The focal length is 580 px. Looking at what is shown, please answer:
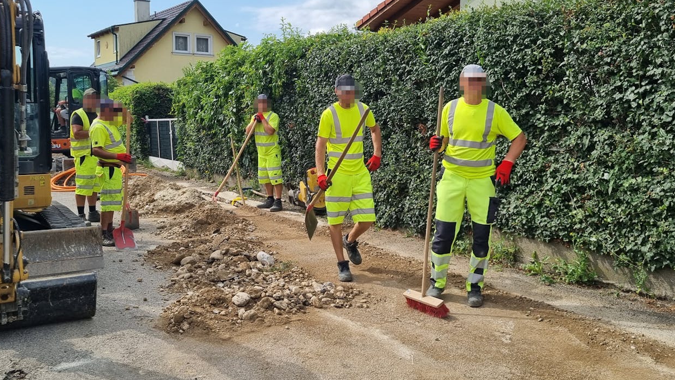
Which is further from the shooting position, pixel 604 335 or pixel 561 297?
pixel 561 297

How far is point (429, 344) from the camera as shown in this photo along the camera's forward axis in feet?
14.5

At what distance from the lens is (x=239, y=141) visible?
12.3 metres

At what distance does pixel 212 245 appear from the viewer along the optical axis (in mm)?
7370

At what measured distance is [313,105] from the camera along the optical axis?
971cm

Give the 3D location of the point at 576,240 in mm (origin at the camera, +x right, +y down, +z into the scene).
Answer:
(2347, 493, 5743)

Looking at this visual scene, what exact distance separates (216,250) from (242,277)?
1031 millimetres

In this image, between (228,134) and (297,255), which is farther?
(228,134)

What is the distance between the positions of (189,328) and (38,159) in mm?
2642

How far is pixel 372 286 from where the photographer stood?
5.86 meters

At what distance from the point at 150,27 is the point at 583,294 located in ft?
118

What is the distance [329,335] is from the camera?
461cm

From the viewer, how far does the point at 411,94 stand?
757 cm

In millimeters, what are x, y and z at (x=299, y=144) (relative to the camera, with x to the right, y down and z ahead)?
(-663, -798, 10253)

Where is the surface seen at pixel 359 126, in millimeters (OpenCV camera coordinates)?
(220, -638, 5857)

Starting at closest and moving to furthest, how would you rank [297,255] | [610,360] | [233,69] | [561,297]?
1. [610,360]
2. [561,297]
3. [297,255]
4. [233,69]

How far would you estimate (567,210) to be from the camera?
5.81m

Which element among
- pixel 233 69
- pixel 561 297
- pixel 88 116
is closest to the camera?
pixel 561 297

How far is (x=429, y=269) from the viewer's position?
6.56 metres

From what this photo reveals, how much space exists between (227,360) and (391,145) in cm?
457

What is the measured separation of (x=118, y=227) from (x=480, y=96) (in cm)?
503

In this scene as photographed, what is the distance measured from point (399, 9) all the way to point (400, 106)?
17.4ft

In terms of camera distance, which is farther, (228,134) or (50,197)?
(228,134)
